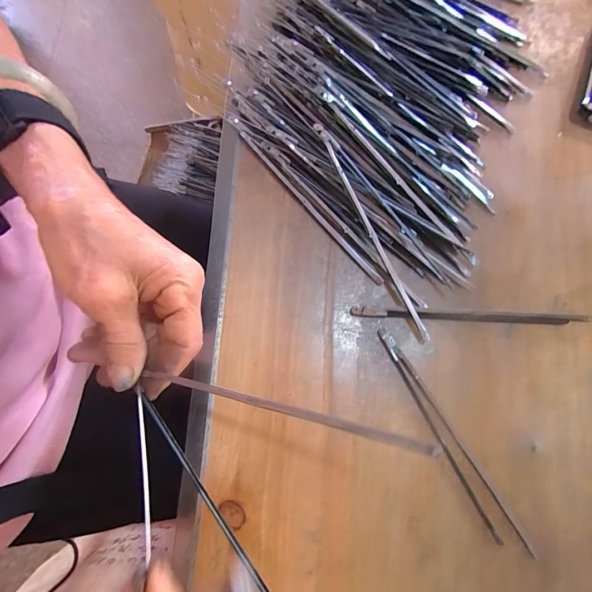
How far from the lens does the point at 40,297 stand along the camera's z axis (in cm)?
26.6

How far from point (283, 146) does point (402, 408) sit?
0.745 ft

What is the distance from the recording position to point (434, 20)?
1.055 feet

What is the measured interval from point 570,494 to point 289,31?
43.9cm

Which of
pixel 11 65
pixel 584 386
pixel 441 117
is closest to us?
pixel 11 65

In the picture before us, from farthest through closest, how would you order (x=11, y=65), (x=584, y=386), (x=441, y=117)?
(x=441, y=117), (x=584, y=386), (x=11, y=65)

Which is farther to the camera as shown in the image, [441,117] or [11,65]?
[441,117]

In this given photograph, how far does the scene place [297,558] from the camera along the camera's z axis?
0.211 m

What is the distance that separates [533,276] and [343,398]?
7.35 inches

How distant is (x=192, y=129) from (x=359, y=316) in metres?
0.869

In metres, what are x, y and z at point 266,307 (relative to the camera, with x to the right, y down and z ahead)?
(-0.023, 0.011, 0.267)

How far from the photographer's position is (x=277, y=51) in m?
0.318

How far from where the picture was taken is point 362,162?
11.06 inches

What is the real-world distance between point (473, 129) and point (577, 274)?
0.151m

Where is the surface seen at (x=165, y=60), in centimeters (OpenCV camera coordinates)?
(-39.0, -70.3, 111.5)

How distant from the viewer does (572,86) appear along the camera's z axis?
1.040ft

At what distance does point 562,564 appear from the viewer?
204 millimetres

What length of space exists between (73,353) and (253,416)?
0.403 ft

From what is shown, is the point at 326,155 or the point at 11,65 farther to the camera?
the point at 326,155

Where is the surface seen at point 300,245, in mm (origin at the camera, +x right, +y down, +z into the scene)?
(4, -40, 283)

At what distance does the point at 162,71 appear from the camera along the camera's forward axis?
111.9 cm

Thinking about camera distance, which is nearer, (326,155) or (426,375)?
(426,375)

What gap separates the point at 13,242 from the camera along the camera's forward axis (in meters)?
0.279
